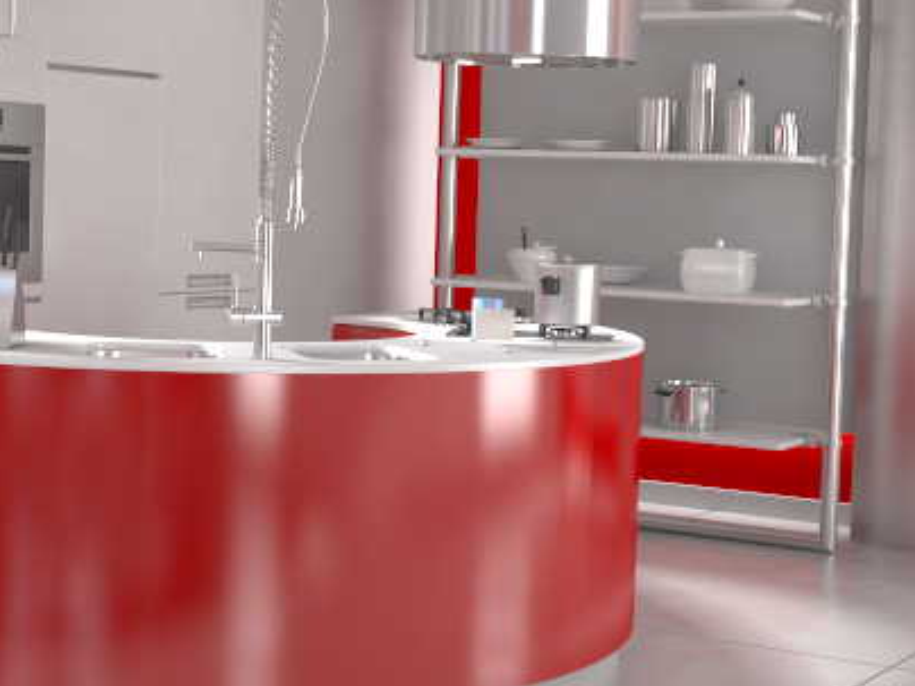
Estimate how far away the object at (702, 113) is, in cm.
740.7
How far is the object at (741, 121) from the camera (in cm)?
727.5
